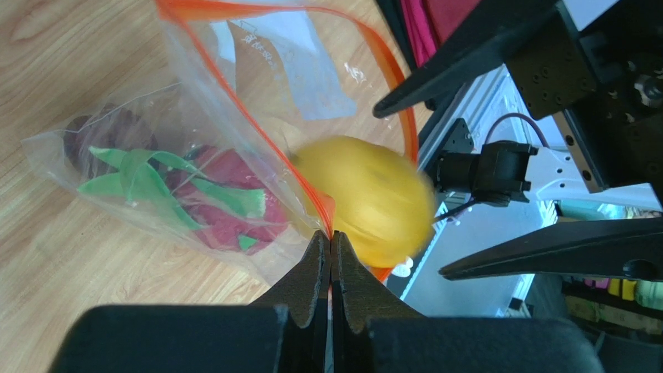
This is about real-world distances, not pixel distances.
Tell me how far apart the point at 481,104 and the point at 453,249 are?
0.273 meters

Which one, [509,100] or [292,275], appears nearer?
[292,275]

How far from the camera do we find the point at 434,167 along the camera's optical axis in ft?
1.892

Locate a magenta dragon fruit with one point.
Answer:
[223, 195]

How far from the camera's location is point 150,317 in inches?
1.28

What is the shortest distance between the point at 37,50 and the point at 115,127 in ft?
0.223

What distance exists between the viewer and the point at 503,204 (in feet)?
1.653

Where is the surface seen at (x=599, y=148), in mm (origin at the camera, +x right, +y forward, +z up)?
(129, 172, 18)

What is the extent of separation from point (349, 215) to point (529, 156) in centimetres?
39.8

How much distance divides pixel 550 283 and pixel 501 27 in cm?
374.3

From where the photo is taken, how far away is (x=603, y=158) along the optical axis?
0.563 ft

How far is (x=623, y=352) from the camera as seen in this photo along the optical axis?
2.560 m

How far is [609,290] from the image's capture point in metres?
3.201

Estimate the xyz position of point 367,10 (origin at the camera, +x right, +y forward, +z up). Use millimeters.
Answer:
(46, 459, 222)

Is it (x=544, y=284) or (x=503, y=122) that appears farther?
(x=544, y=284)

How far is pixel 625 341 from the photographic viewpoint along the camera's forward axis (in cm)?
267.7

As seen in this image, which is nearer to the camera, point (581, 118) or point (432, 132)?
point (581, 118)

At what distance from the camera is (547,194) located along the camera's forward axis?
17.74 inches
